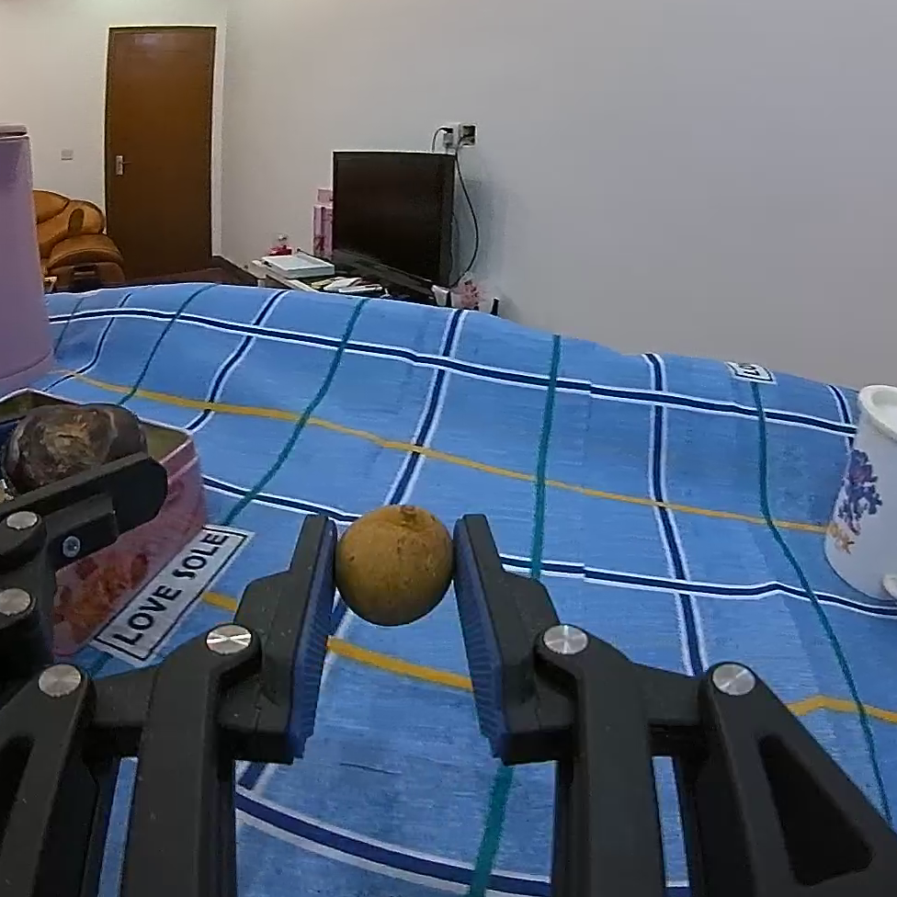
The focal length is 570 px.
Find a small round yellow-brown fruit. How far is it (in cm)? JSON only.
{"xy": [395, 555], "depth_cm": 10.8}
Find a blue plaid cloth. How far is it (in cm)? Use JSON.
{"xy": [334, 405], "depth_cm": 38.1}
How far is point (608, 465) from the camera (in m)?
0.33
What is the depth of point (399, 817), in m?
0.14
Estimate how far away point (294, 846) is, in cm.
12.3
